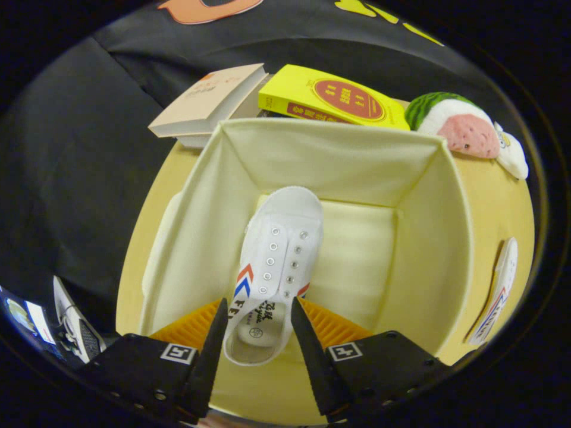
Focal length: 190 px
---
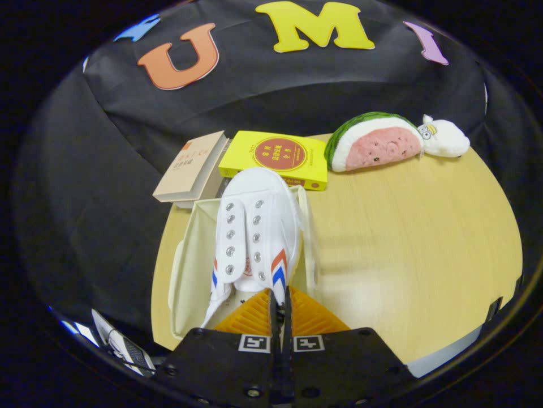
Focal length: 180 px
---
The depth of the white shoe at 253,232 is 161 mm.
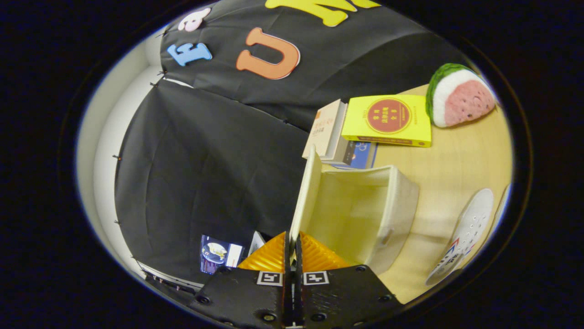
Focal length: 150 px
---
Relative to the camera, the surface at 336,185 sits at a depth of 376 mm.
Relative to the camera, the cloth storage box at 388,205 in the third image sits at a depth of 186 mm.
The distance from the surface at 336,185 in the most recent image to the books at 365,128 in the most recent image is 207 mm.
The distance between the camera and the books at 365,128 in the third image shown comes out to 377 mm.
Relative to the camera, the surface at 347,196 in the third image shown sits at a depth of 406 mm.
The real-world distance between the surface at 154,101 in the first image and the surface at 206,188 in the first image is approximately 705 mm.
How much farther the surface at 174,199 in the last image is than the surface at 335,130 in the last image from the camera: 278 mm.
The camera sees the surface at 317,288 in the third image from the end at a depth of 225 mm.
